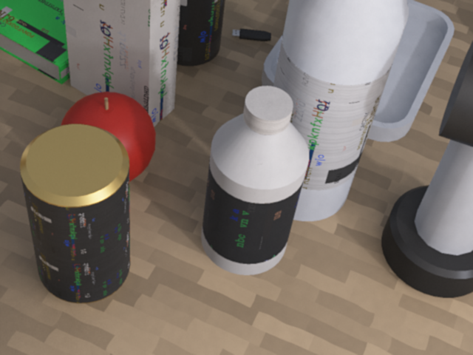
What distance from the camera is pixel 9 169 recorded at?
0.626 m

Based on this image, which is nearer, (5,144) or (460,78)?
(460,78)

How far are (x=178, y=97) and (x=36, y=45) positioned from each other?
0.131 meters

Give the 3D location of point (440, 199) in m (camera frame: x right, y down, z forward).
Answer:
(0.141, 0.015, 0.543)

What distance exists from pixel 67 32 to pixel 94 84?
0.162 ft

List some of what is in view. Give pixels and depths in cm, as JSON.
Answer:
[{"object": "bottle", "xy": [253, 184], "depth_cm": 50.5}]

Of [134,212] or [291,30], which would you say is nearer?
[291,30]

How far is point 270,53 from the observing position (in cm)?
71.6

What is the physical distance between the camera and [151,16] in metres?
0.569

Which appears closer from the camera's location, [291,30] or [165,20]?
[291,30]

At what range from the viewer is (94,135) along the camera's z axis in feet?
1.626

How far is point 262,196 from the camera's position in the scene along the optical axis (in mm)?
511

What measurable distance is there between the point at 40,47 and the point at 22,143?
0.309 feet

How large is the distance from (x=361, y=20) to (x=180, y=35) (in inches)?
9.74

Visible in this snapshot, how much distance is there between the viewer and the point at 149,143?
1.957ft

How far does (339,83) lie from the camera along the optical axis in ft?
1.658

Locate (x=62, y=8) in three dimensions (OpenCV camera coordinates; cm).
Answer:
(-15.9, -15.4, 72.0)

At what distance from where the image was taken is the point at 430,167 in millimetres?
672
